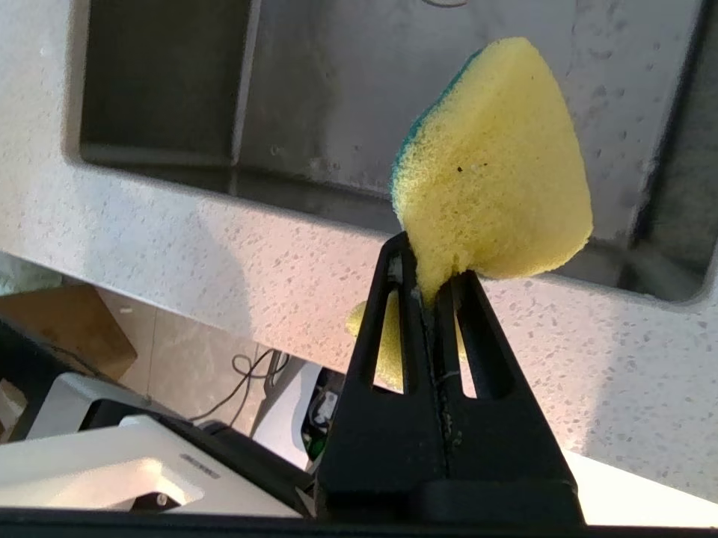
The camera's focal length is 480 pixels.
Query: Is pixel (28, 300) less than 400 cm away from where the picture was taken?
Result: Yep.
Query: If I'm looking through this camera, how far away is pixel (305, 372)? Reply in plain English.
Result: From the viewpoint of this photo, pixel (305, 372) is 111.6 cm away.
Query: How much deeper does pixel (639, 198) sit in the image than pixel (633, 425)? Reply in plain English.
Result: The camera's distance to pixel (639, 198) is greater than its distance to pixel (633, 425) by 17.5 cm.
